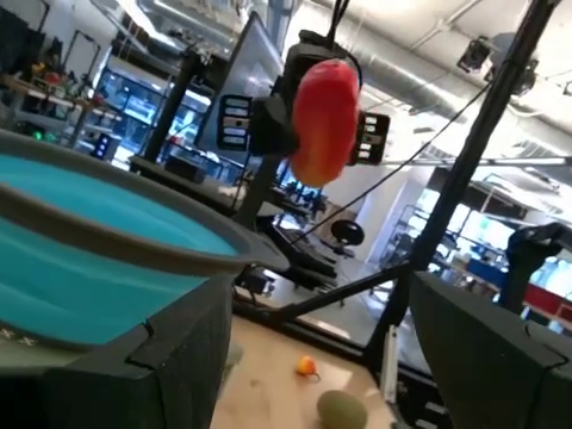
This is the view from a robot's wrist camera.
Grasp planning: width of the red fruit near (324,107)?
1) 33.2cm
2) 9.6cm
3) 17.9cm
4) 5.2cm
4

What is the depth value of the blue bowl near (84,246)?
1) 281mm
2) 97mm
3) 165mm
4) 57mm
3

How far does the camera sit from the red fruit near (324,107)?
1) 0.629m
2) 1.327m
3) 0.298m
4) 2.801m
3

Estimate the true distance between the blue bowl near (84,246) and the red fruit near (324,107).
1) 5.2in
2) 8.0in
2

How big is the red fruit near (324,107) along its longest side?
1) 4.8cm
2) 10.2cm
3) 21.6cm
2

